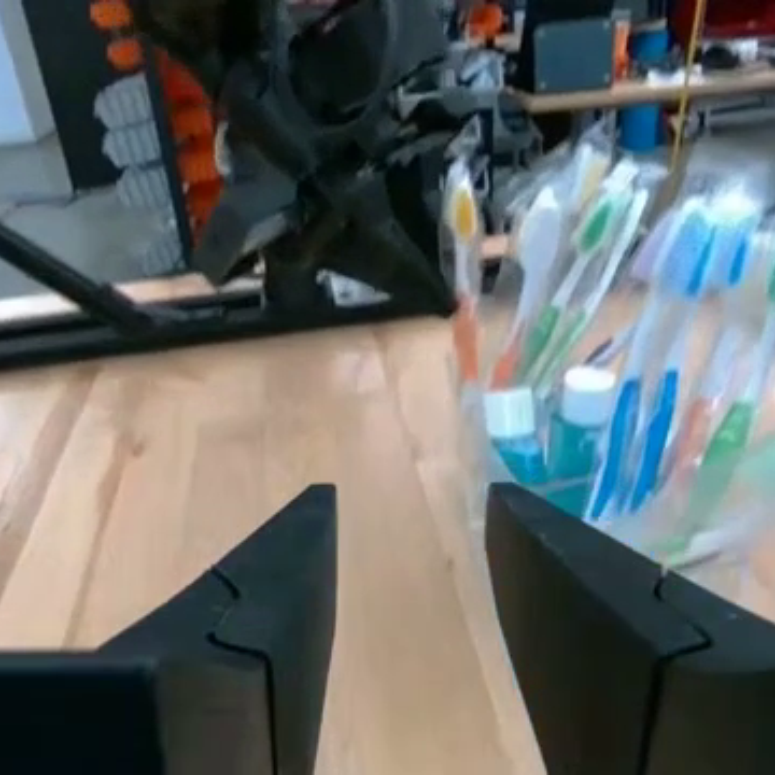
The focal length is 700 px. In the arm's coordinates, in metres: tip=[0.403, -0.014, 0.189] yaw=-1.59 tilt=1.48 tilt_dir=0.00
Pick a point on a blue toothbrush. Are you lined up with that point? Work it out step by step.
Blue toothbrush: pixel (692, 224)
Going straight down, the gripper lands: below the image
Error right in the image ~ 0.101 m
Error up in the image ~ 0.132 m
Image right, in the arm's axes = (cos(yaw), sin(yaw)) = (cos(-1.59), sin(-1.59)) = (-0.019, -1.000)
Image up, in the arm's axes = (-sin(yaw), cos(yaw)) = (1.000, -0.019)
Move = error right * image right + error up * image up = 0.101 * (-0.019, -1.000) + 0.132 * (1.000, -0.019) = (0.130, -0.104) m
Goal = tip + move = (0.403, -0.014) + (0.130, -0.104) = (0.533, -0.118) m
Length of the move = sqrt(0.130**2 + (-0.104)**2) = 0.166 m
Lined up (within 0.02 m)? 0.166 >= 0.02, so no
